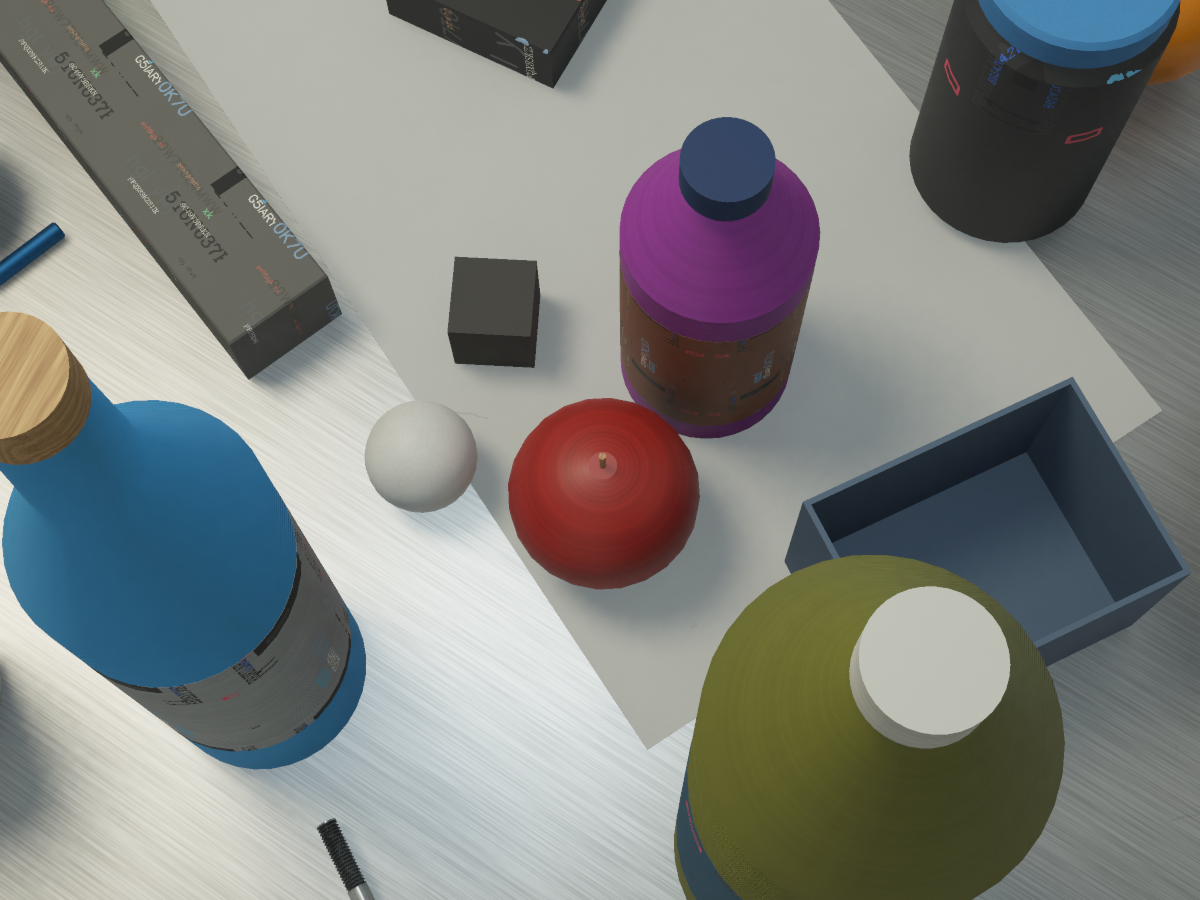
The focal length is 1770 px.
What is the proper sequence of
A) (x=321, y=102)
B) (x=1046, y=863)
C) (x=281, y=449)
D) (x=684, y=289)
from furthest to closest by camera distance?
(x=321, y=102) → (x=281, y=449) → (x=1046, y=863) → (x=684, y=289)

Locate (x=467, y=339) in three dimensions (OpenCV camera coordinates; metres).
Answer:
(-0.051, -0.043, 0.684)

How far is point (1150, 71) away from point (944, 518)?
18.1 centimetres

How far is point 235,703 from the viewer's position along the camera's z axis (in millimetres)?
552

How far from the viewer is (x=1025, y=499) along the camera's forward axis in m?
0.684

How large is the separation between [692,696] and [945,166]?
227 mm

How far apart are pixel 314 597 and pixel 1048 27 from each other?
0.305 m

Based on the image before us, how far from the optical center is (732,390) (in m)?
0.649

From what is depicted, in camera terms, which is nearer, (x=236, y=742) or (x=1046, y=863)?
(x=236, y=742)

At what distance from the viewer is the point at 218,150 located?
700mm

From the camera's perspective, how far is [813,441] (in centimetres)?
69.6

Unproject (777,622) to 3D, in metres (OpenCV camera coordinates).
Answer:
(0.042, 0.041, 0.415)

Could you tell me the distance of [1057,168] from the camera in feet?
2.159

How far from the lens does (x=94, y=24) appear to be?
720 mm

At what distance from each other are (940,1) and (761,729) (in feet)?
1.496

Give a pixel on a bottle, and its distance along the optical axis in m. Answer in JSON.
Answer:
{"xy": [868, 742], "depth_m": 0.372}

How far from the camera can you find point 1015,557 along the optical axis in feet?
2.218

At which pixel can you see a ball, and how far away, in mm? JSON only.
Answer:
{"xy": [421, 456], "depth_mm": 652}
